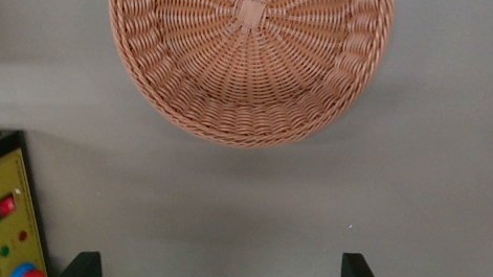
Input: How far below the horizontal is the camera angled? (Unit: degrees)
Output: approx. 69 degrees
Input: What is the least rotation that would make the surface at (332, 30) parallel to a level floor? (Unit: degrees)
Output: approx. 7 degrees
